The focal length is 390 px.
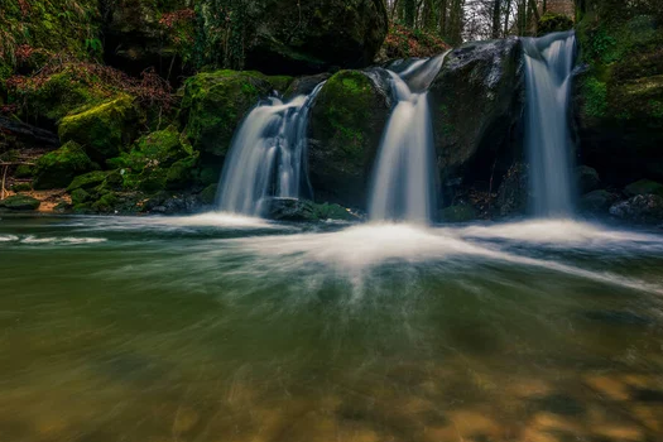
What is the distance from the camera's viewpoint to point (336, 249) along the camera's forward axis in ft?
15.2

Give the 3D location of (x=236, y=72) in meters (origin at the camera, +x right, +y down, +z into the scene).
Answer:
(-2.39, -3.75, 9.81)

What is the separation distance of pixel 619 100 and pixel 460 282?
5.43 meters

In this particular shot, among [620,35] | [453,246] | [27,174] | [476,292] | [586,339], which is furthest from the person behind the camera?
[27,174]

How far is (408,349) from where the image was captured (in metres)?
1.86

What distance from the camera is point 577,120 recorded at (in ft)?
23.0

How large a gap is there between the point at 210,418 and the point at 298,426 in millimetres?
287

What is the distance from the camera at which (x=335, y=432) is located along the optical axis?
121 centimetres

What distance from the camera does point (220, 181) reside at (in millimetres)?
8783

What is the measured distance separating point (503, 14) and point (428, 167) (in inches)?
808

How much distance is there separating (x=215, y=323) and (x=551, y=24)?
15898 mm

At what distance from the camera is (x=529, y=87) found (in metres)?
7.16

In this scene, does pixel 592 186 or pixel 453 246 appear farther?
pixel 592 186

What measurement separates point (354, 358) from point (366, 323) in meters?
0.47

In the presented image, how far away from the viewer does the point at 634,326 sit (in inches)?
85.4

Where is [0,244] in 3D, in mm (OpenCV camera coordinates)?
(-3641, 253, 4321)

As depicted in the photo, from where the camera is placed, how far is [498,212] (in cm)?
749

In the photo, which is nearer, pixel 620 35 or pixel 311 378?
pixel 311 378

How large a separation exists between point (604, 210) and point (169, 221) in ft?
25.5

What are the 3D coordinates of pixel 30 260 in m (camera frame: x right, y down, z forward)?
(-2.73, 0.36, 3.57)

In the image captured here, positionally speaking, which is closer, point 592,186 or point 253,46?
point 592,186

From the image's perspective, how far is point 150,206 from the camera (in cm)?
831

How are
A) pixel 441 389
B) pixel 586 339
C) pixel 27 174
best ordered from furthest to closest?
pixel 27 174 > pixel 586 339 > pixel 441 389
